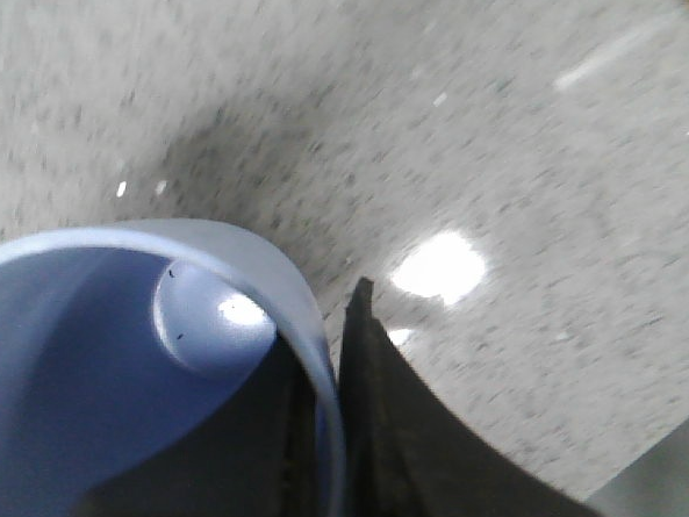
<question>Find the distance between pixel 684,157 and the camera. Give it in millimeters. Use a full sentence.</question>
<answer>From the lens, pixel 684,157 is about 221 millimeters away.</answer>
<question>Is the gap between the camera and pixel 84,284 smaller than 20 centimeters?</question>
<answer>yes</answer>
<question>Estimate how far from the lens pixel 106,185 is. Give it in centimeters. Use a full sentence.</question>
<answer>Pixel 106,185 has a depth from the camera of 21.9 centimeters.</answer>
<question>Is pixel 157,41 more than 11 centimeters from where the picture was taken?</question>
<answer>yes</answer>
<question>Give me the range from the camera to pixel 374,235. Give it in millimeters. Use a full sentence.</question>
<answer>Relative to the camera, pixel 374,235 sits at a depth of 221 millimeters.</answer>
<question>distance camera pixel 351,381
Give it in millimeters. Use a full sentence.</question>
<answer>Pixel 351,381 sits 102 millimeters from the camera.</answer>
